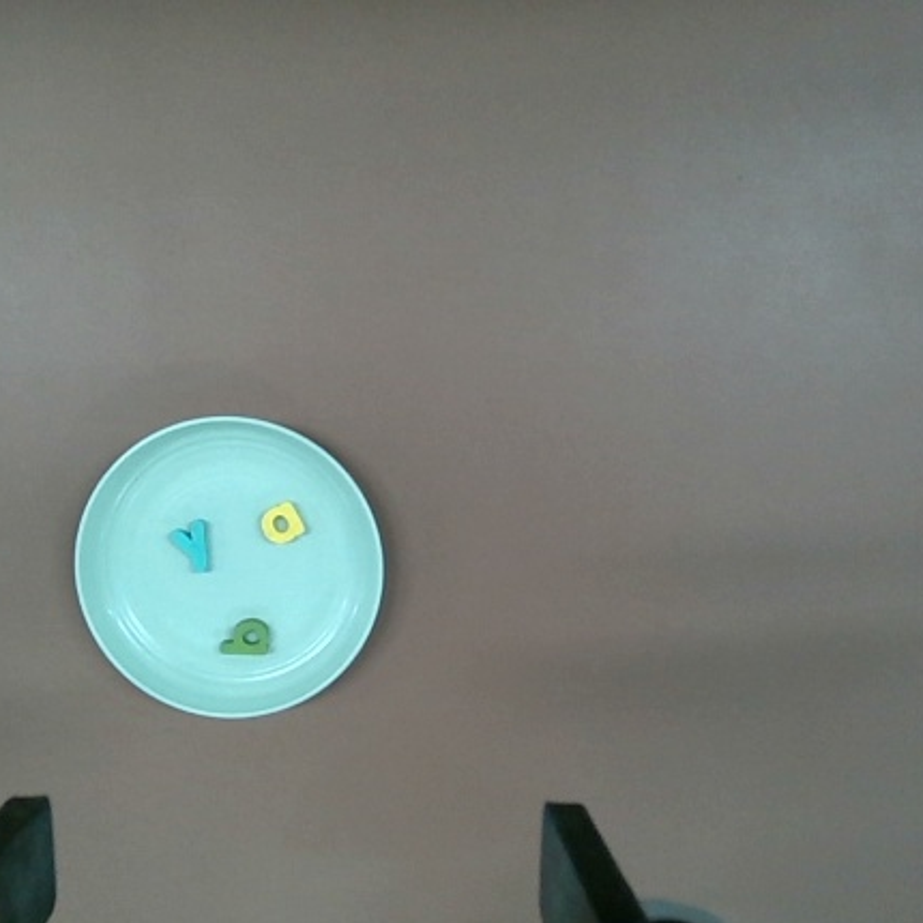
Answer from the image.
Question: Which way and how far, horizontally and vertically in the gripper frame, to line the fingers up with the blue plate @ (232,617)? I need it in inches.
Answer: You'd move 2.8 inches to the left and 2.1 inches down.

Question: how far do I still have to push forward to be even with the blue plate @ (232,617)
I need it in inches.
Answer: 15.5 inches or so.

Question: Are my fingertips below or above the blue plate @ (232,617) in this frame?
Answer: The fingertips appear below the blue plate @ (232,617) in the frame.

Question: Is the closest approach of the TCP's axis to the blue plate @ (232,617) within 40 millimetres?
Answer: no

